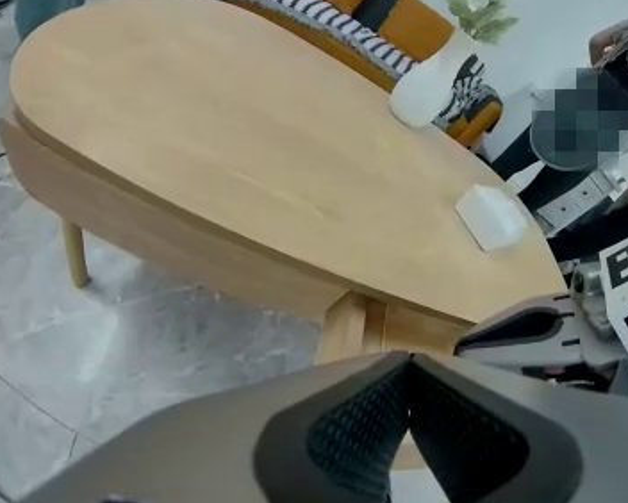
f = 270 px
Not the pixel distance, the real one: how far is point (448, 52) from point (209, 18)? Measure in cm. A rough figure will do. approx. 42 cm
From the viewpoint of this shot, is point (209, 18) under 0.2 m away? no
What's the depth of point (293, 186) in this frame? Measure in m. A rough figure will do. approx. 0.26 m
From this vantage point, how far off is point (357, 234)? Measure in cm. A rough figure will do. approx. 26 cm
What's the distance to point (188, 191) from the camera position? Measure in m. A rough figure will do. approx. 0.21 m
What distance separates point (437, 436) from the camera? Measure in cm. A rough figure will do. approx. 8 cm
